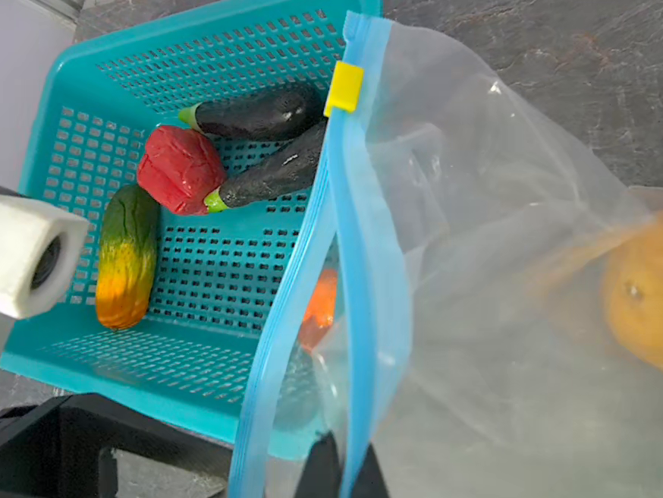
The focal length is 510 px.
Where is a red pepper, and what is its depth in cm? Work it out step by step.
Position in the image: (180, 170)
Endpoints: (163, 206), (199, 133)
Span in pixels = √((199 - 163)² + (206 - 133)²) = 81 px
Real span ≈ 6.7 cm
Distance = focal length · real span / span in pixels = 510 · 6.7 / 81 = 42.2 cm
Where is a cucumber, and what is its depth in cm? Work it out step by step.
Position in the image: (126, 267)
Endpoints: (99, 254), (157, 259)
Span in pixels = √((157 - 99)² + (259 - 254)²) = 58 px
Real span ≈ 5.0 cm
Distance = focal length · real span / span in pixels = 510 · 5.0 / 58 = 44.0 cm
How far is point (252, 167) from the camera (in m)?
0.42
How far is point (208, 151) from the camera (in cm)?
45.8
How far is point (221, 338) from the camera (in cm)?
42.5
